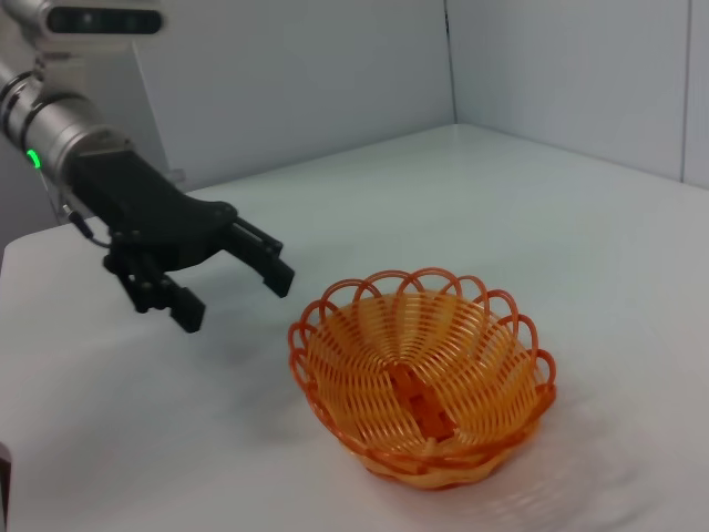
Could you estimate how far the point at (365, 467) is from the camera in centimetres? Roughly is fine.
33

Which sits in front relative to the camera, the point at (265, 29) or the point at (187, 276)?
point at (187, 276)

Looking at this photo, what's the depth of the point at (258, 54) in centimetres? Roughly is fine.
83

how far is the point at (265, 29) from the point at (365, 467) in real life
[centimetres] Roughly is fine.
63

